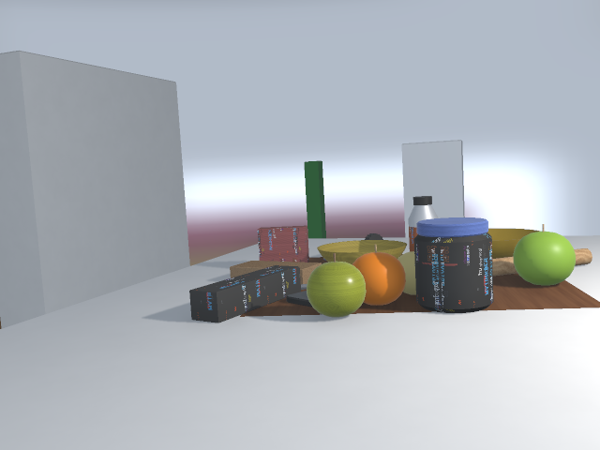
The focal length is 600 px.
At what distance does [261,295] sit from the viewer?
769mm

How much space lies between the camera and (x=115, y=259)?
6.748ft

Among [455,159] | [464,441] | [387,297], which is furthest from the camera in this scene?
[455,159]

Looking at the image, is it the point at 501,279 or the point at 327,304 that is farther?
the point at 501,279

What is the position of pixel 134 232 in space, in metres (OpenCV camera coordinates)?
(-0.592, 0.029, 2.157)

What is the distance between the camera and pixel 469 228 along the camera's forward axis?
674 mm

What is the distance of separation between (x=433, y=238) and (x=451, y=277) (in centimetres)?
4.8

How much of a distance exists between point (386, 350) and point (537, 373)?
137 millimetres

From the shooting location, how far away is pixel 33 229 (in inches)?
68.38

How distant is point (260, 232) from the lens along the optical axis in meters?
1.029

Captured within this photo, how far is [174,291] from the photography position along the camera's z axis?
910mm

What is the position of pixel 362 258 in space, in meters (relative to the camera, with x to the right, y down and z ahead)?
(0.076, 0.041, 0.736)

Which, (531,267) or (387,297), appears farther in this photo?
(531,267)

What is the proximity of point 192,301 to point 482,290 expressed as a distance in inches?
13.26

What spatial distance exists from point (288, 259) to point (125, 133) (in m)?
1.299

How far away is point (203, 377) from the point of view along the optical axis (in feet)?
1.708

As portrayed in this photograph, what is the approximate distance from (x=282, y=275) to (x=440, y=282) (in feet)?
0.728

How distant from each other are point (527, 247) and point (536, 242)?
1.3 cm

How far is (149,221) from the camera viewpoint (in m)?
2.242

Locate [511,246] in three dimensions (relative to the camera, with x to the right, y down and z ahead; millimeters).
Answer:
(330, 33, 941)

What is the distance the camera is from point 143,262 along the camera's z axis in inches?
86.82

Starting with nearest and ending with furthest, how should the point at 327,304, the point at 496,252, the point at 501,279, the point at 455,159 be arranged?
the point at 327,304 → the point at 501,279 → the point at 496,252 → the point at 455,159

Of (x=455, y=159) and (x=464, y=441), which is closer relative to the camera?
(x=464, y=441)
